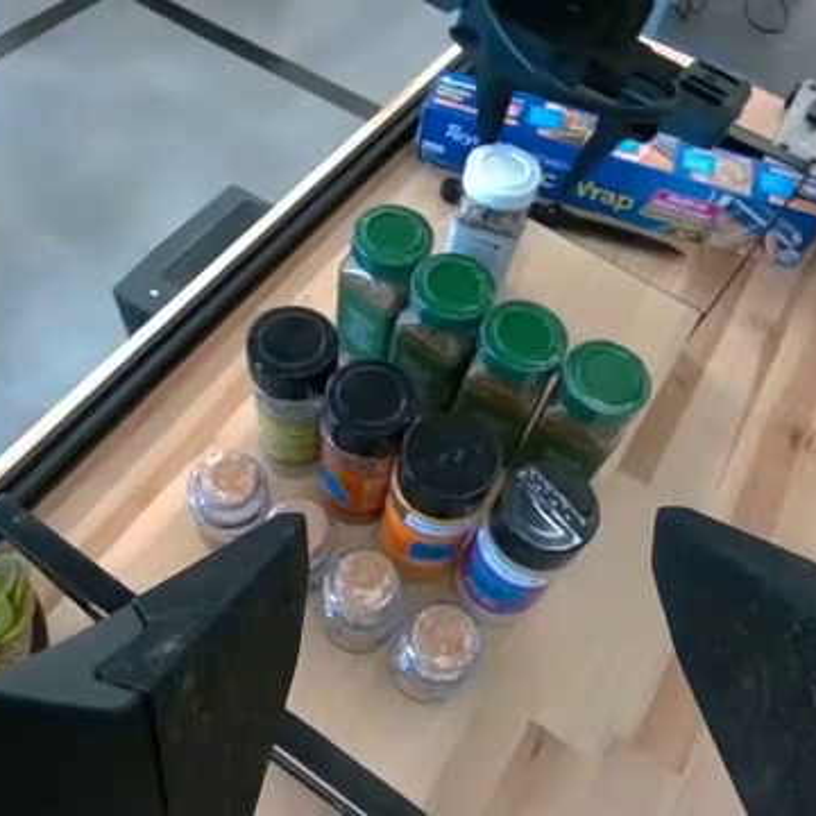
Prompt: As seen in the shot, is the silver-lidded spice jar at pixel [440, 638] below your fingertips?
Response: yes

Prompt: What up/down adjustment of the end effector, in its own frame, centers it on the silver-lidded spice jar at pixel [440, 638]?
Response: down: 6.1 in

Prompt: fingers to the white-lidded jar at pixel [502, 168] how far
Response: about 14.3 in

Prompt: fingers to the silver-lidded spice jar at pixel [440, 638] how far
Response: about 9.4 in

